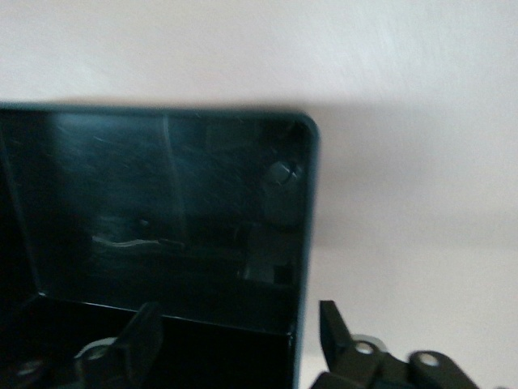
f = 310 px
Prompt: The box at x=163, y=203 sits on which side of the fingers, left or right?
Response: Left.

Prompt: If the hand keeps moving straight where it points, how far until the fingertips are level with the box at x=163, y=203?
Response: Around 11.3 cm.

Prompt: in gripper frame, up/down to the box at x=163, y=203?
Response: 4.0 cm up.

